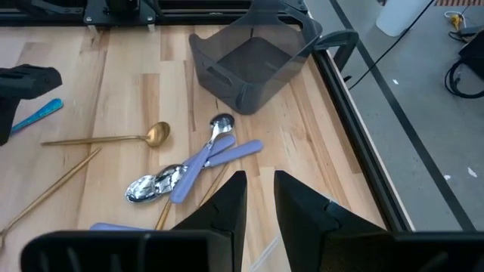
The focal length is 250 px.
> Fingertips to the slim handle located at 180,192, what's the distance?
21.3 cm in a straight line.
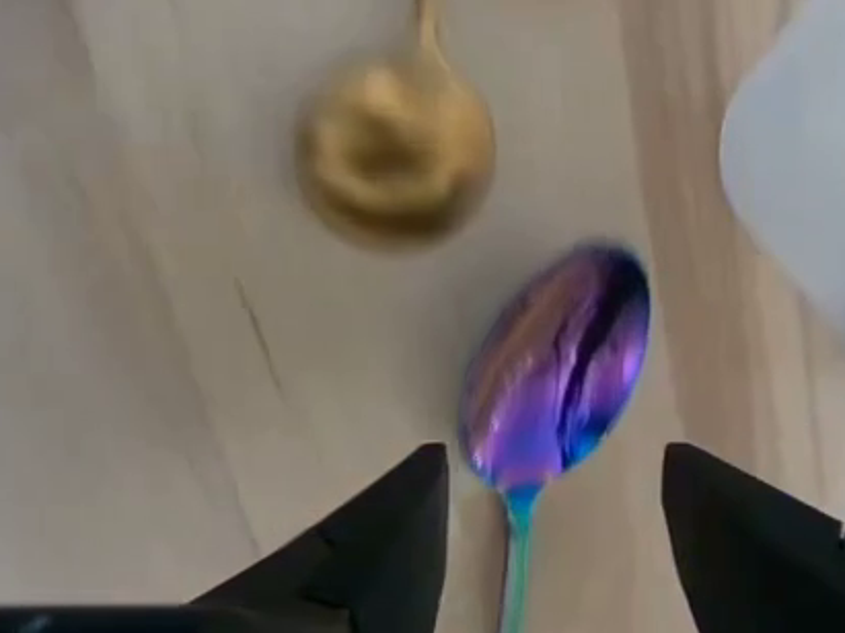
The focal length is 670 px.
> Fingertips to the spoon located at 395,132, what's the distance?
7.2 cm in a straight line.
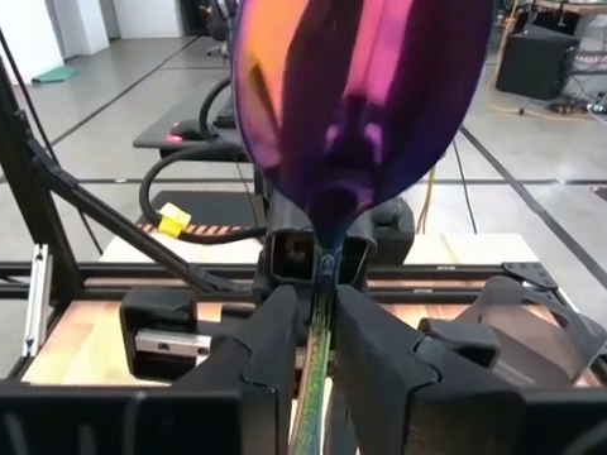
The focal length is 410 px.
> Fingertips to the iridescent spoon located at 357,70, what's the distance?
5.8 cm in a straight line.
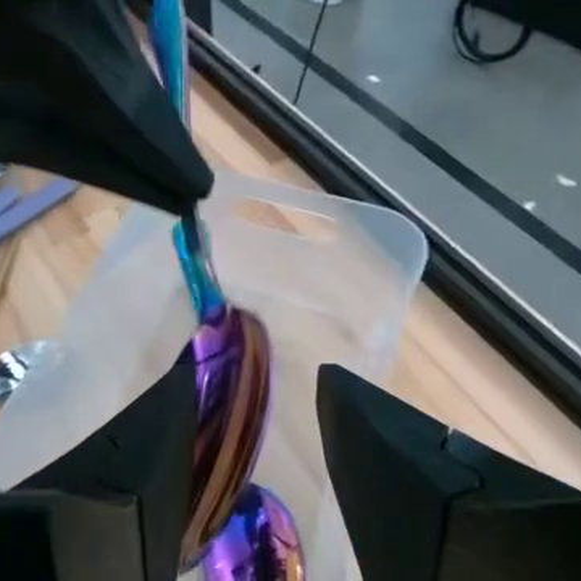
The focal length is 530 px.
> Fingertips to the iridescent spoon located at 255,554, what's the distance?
13.8 cm in a straight line.
